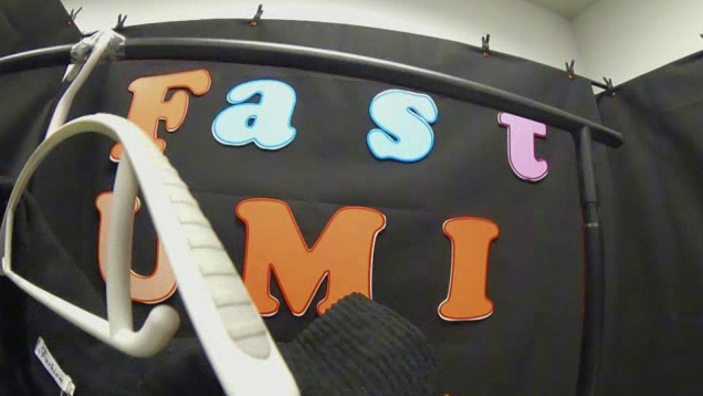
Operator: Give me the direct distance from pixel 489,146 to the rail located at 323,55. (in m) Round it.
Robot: I get 0.88 m.
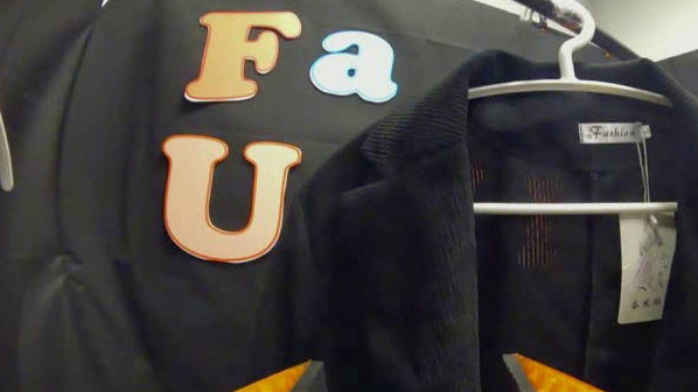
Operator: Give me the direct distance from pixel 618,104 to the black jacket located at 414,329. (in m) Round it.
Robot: I get 0.22 m.
